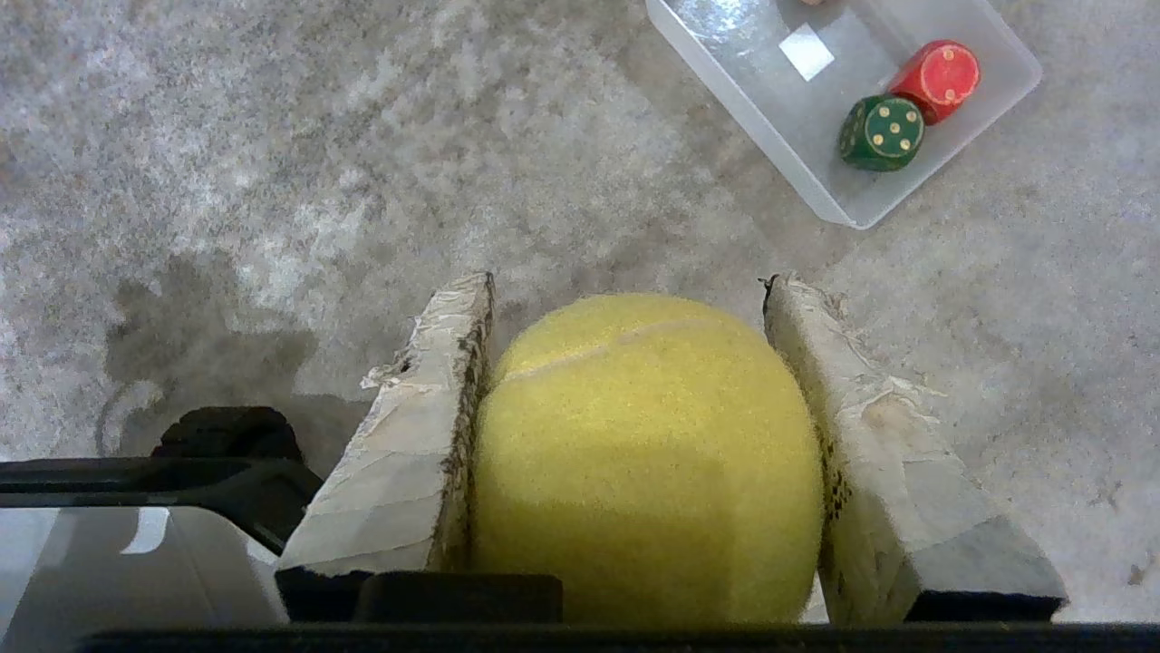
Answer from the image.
If the camera rolled a full turn around its lens axis, which side of the image would the green die at (880, 139) be on, right or left?
Right
If the red die at (936, 80) were knocked straight sideways toward the farther of the photo's left and right edges, which edge would it head for, left or right?
Left
